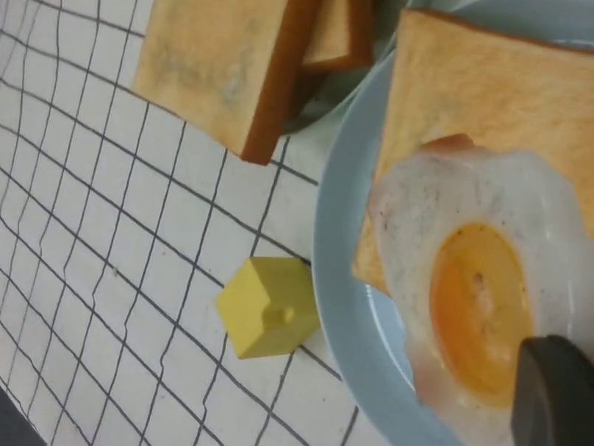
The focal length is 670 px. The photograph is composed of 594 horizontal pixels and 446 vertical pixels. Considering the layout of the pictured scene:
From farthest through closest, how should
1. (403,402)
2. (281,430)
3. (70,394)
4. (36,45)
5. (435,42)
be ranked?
(36,45)
(70,394)
(281,430)
(403,402)
(435,42)

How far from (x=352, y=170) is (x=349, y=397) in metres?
0.106

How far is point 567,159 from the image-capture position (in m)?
0.218

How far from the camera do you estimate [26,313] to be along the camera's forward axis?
0.577 meters

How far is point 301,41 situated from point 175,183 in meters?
0.170

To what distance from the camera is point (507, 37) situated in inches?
9.18

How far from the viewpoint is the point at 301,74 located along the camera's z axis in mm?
307

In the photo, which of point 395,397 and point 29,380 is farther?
point 29,380

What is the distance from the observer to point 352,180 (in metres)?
0.310

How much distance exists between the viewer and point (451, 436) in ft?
0.878

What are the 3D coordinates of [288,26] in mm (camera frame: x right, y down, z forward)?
(-4, -86, 292)

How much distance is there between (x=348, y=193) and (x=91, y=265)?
0.267 metres

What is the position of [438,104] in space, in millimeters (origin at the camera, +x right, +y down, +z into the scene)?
(54, -46, 254)

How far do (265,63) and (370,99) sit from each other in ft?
0.162

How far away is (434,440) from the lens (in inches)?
10.49

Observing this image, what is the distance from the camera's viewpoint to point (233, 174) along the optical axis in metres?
0.392

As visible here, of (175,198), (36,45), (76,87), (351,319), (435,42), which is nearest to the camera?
(435,42)

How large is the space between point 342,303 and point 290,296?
0.027 m

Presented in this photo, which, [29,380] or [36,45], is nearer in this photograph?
[29,380]

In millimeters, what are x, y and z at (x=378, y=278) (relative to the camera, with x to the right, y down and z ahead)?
(35, 24, 282)

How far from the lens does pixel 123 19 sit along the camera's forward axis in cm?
50.3

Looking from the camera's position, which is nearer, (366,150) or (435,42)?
(435,42)

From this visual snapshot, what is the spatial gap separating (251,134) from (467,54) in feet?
0.335
